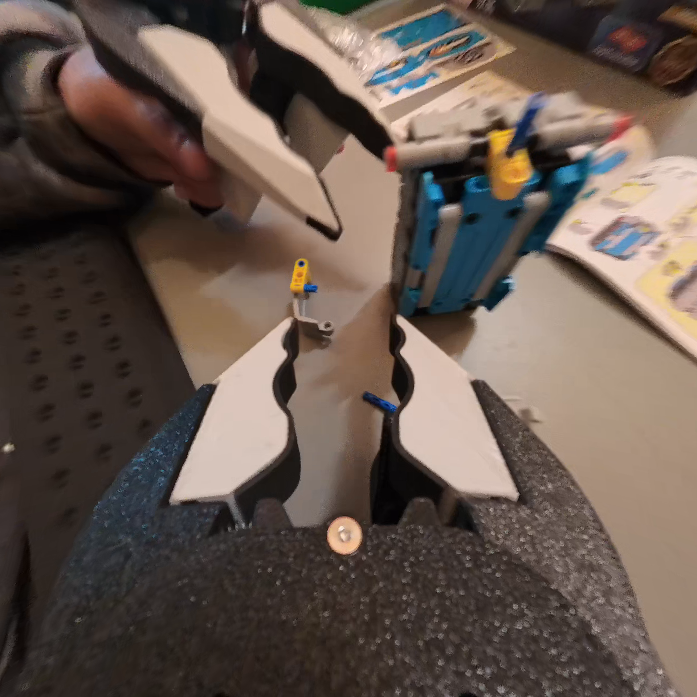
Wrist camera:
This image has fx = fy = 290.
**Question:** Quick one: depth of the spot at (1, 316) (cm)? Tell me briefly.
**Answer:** The spot at (1, 316) lies at roughly 20.2 cm from the camera.

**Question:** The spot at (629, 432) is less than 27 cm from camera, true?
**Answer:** yes

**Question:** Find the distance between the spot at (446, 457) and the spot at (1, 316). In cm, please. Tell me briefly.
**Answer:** The Euclidean distance from the spot at (446, 457) to the spot at (1, 316) measures 29.9 cm.

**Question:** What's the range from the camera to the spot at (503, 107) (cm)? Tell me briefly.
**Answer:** The spot at (503, 107) sits 10.4 cm from the camera.

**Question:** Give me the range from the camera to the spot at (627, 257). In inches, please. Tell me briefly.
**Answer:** From the lens, the spot at (627, 257) is about 7.5 in away.

